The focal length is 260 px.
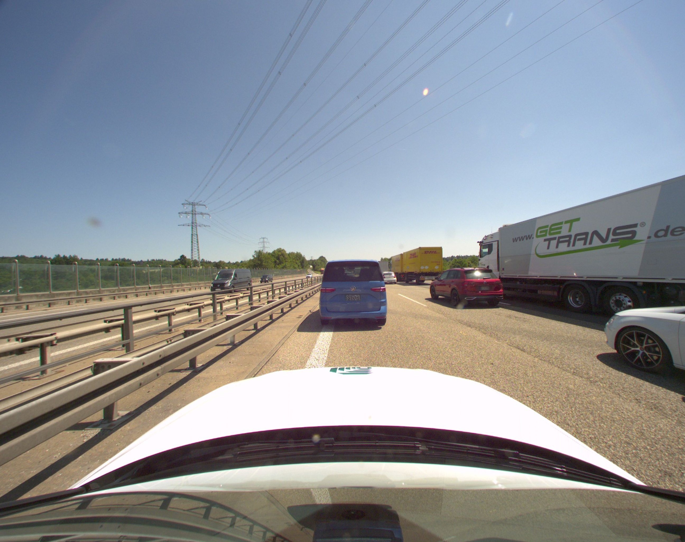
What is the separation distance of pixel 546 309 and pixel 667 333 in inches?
265

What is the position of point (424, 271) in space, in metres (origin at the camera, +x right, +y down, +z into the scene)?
(8.23, 0.17, 27.47)

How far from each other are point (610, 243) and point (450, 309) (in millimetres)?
5062

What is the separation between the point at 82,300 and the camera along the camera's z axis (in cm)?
2289

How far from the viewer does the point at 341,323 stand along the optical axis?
6.78m

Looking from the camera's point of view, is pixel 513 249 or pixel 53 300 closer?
pixel 513 249

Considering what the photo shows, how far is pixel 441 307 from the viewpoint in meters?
10.6

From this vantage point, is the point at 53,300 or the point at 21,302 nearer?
the point at 21,302

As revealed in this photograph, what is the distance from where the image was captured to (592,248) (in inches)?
325

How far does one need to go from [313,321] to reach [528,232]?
988 centimetres

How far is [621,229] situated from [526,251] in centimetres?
383

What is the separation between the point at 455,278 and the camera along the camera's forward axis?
36.1ft

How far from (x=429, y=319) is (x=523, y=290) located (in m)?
6.80

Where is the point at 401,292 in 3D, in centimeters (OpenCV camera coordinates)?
(385, 162, 1822)

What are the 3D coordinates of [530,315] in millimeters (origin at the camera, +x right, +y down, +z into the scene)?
(6015, 1486, 8425)

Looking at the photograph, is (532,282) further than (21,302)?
No

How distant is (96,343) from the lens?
20.4ft

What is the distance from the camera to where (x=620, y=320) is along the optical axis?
4.09m

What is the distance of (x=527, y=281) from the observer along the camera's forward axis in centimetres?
1212

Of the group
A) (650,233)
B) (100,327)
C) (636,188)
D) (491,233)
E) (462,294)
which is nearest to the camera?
(100,327)

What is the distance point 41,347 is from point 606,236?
13436 millimetres

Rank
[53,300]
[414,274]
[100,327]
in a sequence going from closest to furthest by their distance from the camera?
[100,327] → [53,300] → [414,274]

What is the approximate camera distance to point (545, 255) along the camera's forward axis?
10.1 meters
